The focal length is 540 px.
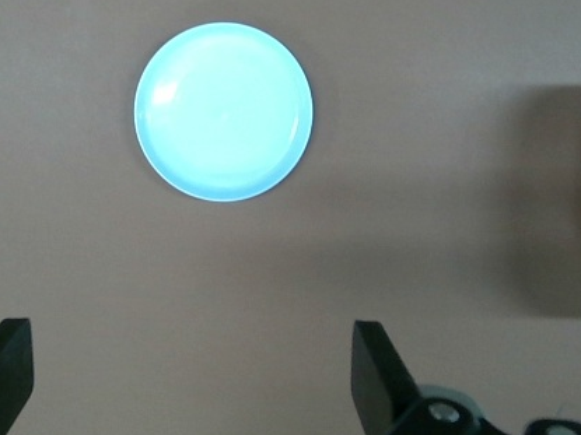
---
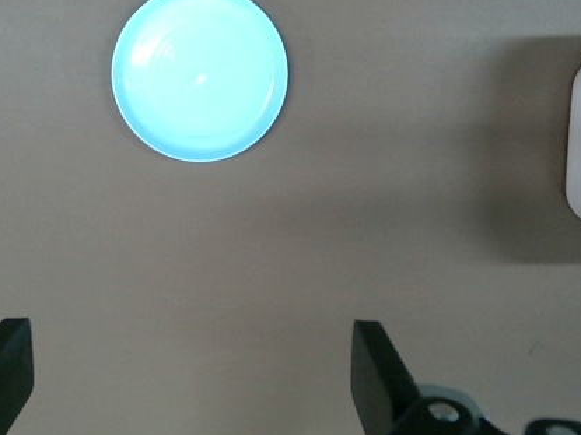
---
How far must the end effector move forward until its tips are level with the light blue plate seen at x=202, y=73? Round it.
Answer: In the gripper's forward direction, the gap from the tips to the light blue plate seen at x=202, y=73 measures 43 cm.
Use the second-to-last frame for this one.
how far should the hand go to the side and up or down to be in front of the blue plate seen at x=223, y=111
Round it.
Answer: Depth aside, aligning with the blue plate seen at x=223, y=111 needs a move of 1 cm right and 6 cm up.
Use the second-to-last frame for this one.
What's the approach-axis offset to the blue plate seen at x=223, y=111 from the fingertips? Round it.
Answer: The remaining forward travel before the fingers are even with the blue plate seen at x=223, y=111 is 42 cm.
